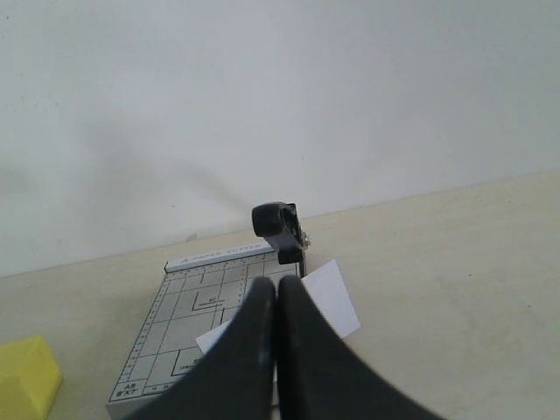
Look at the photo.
<question>In this picture, how far from the camera is the point at 140,325? In inches, please.</question>
<answer>21.4</answer>
<question>Judging by depth only, is the point at 554,244 nearer to the viewer than the point at 335,362? (Y/N)</question>
<answer>N.</answer>
<question>Tell me how far into the scene the point at 515,108 sits, measured from the camera. In inches, please.</question>
<answer>24.2</answer>
